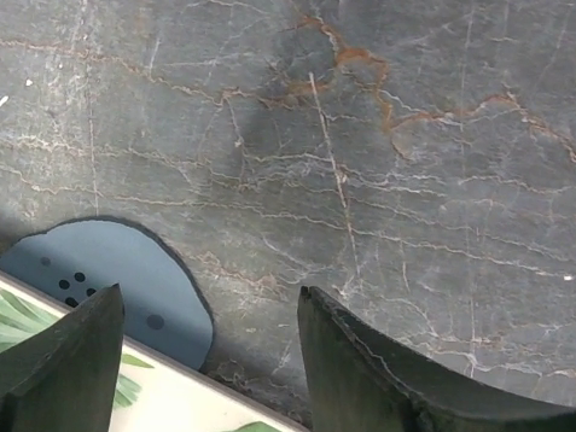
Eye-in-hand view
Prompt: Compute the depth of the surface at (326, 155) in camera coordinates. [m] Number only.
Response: 0.177

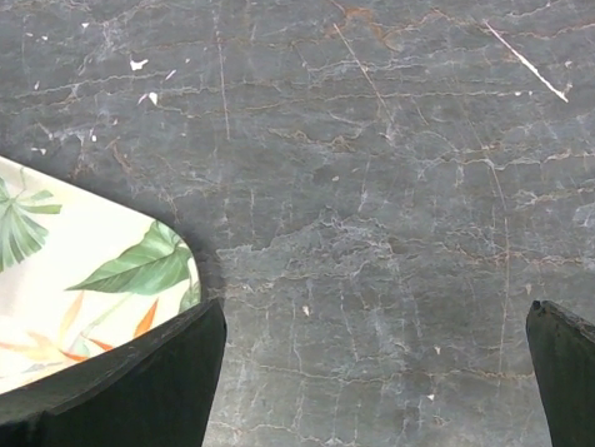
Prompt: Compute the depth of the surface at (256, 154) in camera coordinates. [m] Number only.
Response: 0.319

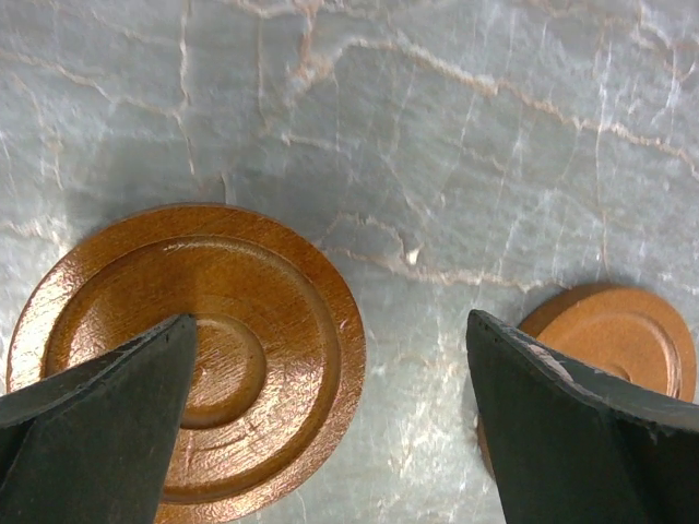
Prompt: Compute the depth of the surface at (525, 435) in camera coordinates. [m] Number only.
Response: 0.104

